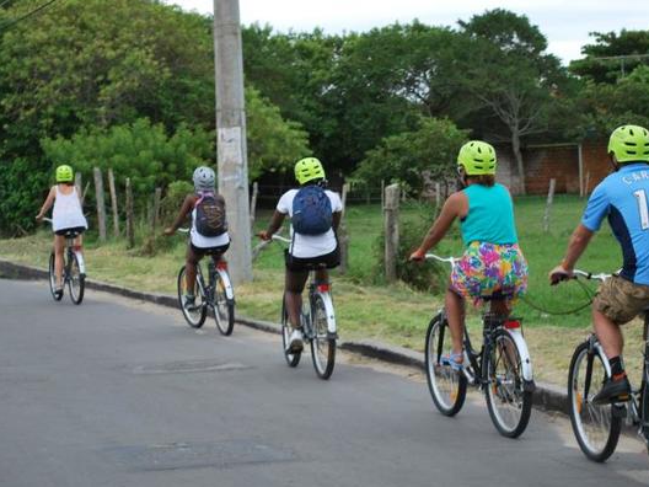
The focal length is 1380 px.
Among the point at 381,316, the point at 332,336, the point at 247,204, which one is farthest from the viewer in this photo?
the point at 247,204

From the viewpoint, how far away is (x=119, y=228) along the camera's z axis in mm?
31278

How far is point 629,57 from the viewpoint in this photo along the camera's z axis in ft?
242

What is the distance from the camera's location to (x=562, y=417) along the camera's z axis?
9.28 metres

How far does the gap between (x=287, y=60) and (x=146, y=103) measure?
2622 cm

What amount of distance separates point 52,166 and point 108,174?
5962mm

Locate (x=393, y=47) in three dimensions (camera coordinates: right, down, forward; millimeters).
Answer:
(3187, -8997, 63419)

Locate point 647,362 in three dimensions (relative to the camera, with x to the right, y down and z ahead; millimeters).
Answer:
(1684, 619, 7211)

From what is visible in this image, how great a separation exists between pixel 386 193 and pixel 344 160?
46.6m

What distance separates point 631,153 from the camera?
24.4 ft

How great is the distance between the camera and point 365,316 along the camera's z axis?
1463 centimetres

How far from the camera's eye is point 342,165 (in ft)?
211

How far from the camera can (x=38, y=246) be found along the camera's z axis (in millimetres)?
30900

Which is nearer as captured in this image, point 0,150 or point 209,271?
point 209,271

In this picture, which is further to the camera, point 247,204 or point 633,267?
point 247,204

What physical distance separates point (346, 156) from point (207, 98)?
24788 millimetres

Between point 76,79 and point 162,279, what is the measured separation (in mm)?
17139

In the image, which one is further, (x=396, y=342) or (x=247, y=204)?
(x=247, y=204)

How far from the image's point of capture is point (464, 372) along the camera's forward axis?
915 centimetres

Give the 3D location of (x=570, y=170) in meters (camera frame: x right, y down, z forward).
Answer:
(11.03, -3.27, 61.80)

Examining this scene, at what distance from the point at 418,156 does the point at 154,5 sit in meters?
15.5

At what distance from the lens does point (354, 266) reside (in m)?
20.3

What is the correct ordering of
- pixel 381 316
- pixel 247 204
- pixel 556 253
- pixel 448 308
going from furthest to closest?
pixel 556 253, pixel 247 204, pixel 381 316, pixel 448 308
